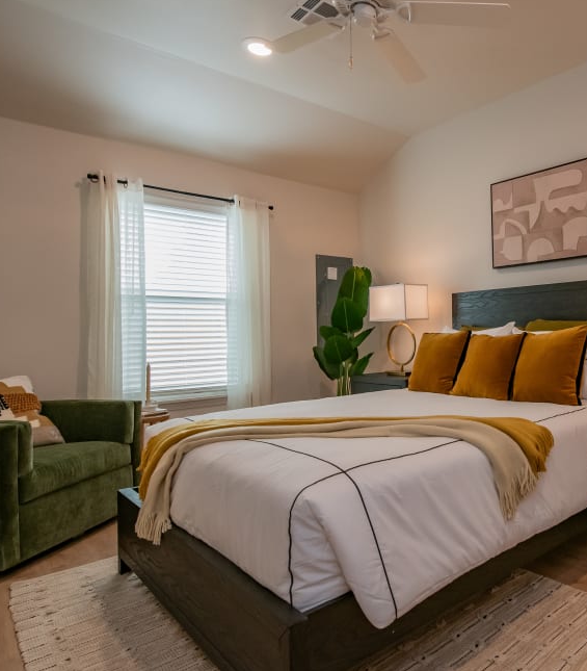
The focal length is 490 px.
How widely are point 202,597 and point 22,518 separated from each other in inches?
48.1

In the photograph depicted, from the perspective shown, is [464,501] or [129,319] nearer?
[464,501]

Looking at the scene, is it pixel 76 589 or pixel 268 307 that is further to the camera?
pixel 268 307

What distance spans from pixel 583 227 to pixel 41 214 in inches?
143

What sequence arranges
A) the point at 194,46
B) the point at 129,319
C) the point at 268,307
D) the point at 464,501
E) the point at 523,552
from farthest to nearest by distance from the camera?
1. the point at 268,307
2. the point at 129,319
3. the point at 194,46
4. the point at 523,552
5. the point at 464,501

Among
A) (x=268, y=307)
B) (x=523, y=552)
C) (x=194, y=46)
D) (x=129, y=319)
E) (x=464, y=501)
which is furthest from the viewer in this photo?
(x=268, y=307)

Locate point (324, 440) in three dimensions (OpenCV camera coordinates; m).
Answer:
(0.11, 0.37, 1.74)

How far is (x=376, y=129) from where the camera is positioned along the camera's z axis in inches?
165

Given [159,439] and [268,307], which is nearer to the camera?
[159,439]

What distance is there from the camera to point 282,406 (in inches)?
104

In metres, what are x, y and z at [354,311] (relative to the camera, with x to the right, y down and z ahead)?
(0.54, -0.21, 4.30)

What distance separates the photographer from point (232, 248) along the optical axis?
415cm

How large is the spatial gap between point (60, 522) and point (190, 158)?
2.85 meters

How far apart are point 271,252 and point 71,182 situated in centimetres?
172

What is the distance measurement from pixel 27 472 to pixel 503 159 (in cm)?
370

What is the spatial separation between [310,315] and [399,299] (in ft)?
3.33

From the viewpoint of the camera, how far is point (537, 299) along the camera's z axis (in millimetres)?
3374

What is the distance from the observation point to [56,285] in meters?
3.38

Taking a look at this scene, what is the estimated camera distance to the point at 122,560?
7.20 ft

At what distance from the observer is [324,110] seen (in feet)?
12.6

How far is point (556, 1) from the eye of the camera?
2.58 metres

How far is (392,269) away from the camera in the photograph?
4.66 metres

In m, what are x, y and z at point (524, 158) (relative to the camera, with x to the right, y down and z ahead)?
(1.69, -1.30, 3.53)
